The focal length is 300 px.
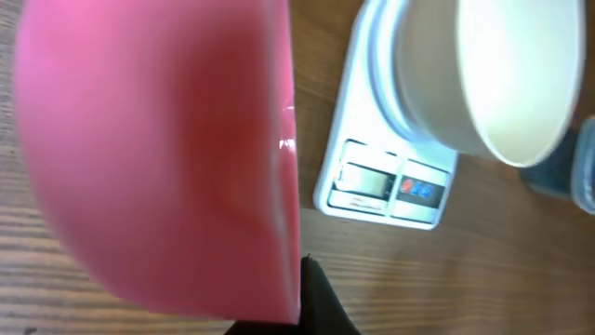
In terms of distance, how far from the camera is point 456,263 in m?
0.36

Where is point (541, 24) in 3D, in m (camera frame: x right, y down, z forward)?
(0.200, -0.118, 0.246)

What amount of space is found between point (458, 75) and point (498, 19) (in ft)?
0.48

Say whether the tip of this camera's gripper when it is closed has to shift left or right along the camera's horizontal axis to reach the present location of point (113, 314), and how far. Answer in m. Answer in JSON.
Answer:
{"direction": "left", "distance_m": 0.112}

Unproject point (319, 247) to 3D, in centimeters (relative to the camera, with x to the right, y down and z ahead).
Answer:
(1.8, 6.7, 25.6)

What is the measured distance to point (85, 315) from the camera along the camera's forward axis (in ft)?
0.57

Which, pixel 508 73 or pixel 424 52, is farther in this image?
pixel 508 73

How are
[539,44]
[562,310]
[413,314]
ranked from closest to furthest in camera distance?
[539,44] < [413,314] < [562,310]

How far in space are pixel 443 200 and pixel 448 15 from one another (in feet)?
0.63

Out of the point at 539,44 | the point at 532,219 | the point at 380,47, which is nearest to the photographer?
the point at 380,47

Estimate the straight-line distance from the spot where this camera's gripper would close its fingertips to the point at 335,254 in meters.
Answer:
0.18

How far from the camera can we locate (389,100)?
23.3 cm

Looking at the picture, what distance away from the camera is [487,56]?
0.28 m

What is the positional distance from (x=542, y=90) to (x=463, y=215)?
0.16 m

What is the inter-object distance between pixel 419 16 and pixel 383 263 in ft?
0.72

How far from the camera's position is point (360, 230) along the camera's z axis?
0.911 feet

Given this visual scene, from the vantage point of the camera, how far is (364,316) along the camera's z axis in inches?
11.49

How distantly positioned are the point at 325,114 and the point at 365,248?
0.431 feet

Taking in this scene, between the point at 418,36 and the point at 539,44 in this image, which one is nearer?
the point at 418,36

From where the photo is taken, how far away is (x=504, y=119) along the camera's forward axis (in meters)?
0.26

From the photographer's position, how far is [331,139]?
0.24 meters

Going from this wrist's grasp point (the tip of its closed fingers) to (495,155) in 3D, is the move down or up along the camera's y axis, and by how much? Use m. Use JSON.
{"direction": "up", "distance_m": 0.042}

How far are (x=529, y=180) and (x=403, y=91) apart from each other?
1.072 ft

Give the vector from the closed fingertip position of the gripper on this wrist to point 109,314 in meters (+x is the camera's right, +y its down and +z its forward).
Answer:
(-0.114, 0.055, 0.086)

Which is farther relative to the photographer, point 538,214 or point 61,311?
point 538,214

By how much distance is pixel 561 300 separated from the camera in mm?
541

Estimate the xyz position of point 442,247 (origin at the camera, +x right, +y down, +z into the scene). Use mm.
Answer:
(165, 90, 345)
